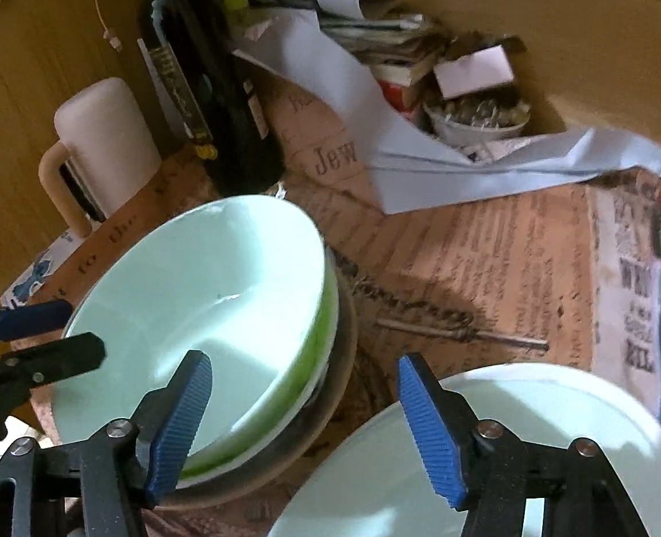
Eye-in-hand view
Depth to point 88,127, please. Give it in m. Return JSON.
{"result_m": 0.23}
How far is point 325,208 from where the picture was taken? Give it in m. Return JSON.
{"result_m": 0.28}
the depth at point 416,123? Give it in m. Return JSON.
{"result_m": 0.31}
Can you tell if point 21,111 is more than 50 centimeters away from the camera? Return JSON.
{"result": false}
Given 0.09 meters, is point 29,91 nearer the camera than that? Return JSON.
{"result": false}
